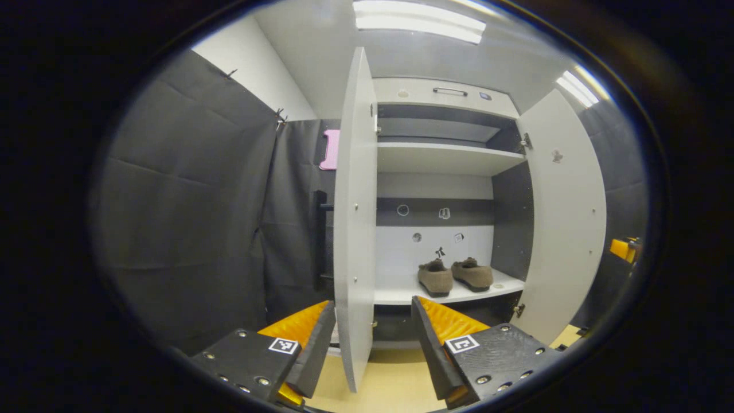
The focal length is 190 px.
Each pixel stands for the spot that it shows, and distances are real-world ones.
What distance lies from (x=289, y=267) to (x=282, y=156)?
661 millimetres

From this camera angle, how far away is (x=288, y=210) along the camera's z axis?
85.2cm

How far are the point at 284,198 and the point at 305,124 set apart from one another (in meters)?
0.477

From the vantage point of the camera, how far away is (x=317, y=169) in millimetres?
876

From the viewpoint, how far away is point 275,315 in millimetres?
825

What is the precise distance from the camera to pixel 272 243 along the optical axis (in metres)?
0.842

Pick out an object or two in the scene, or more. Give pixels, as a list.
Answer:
- white two-door shoe cabinet [441, 157]

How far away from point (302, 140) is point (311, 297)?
0.961 m

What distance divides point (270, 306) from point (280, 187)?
77.8 centimetres

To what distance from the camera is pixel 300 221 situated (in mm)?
858

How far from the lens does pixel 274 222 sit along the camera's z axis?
0.845m

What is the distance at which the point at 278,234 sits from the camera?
0.848 m

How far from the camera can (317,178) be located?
34.42 inches

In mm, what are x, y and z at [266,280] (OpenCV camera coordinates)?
(-553, 447, 828)

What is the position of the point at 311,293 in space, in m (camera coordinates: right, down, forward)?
(-0.298, 0.518, 0.859)
